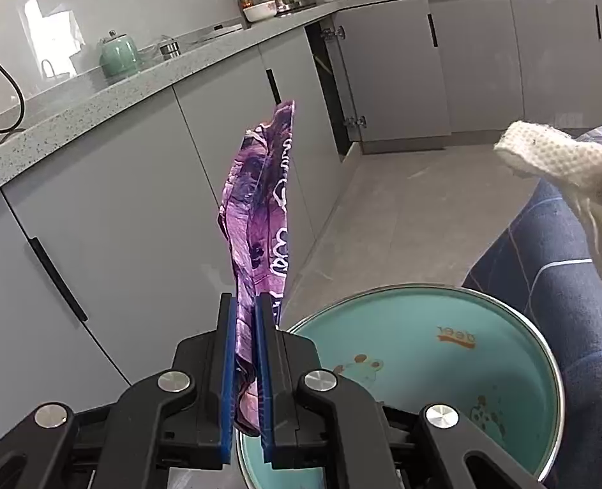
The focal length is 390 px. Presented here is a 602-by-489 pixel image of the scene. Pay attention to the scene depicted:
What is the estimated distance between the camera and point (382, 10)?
149.3 cm

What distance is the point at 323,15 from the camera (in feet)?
4.558

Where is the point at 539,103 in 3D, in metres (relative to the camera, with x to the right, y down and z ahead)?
(1.138, -0.609, 1.511)

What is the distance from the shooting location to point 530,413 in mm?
224

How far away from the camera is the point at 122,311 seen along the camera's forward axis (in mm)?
587

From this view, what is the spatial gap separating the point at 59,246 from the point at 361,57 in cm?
159.9

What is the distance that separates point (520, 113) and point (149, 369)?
5.931ft

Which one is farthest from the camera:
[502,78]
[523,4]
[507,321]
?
[502,78]

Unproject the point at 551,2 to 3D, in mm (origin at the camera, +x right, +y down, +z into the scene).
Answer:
(1135, -974, 1202)

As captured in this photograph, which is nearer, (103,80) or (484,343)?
(484,343)

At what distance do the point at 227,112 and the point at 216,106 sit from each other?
4.5cm

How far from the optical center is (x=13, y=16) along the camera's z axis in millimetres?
780

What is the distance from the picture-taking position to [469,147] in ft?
5.803

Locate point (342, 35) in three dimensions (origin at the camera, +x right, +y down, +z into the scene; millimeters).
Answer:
(217, -944, 1621)

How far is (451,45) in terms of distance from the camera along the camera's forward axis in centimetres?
149.8

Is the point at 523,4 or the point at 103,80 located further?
the point at 523,4

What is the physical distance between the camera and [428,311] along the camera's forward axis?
0.322m

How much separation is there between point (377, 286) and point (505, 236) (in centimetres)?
83.4

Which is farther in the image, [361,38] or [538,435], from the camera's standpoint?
[361,38]

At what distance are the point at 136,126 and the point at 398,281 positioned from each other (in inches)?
34.90

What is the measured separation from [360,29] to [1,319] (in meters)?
1.730

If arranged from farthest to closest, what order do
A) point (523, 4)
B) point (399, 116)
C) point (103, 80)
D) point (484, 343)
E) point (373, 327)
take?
1. point (399, 116)
2. point (523, 4)
3. point (103, 80)
4. point (373, 327)
5. point (484, 343)

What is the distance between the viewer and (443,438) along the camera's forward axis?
6.3cm
